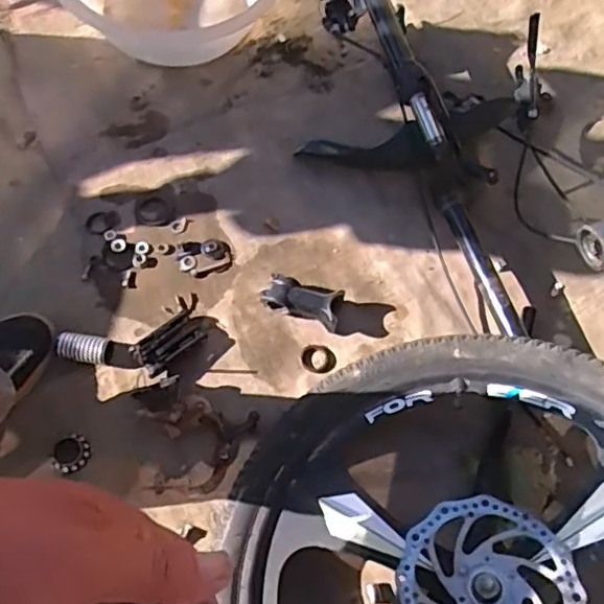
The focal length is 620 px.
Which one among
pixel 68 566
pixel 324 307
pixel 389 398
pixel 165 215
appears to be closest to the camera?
pixel 68 566

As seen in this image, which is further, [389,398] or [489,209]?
[489,209]

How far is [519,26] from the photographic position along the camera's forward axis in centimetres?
101.3

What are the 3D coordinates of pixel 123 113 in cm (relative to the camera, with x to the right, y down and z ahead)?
(-25.0, -26.5, 87.2)

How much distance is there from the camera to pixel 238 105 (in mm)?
905

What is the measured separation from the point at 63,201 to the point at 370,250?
16.34 inches

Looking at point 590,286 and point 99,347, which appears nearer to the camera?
point 99,347

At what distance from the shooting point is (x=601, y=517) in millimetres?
587

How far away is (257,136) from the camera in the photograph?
891 millimetres

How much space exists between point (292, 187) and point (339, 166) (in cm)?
7.1

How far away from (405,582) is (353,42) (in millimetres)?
760

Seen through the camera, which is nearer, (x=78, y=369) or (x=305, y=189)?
(x=78, y=369)

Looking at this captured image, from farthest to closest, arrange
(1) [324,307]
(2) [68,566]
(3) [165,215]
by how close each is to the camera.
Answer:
1. (3) [165,215]
2. (1) [324,307]
3. (2) [68,566]

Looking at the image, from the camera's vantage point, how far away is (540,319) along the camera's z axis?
2.669 feet

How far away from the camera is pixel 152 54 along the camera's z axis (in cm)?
88.2

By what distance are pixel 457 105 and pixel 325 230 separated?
0.823 ft

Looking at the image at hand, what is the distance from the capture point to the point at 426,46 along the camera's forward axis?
97.5 centimetres

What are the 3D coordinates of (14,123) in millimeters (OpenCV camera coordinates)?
(-406, -251, 876)

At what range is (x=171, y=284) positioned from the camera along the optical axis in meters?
0.795

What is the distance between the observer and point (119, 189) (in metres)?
0.844

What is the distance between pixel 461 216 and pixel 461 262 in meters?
0.074

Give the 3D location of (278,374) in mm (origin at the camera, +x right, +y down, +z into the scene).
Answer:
(-29, 89, 759)

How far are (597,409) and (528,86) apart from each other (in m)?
0.491
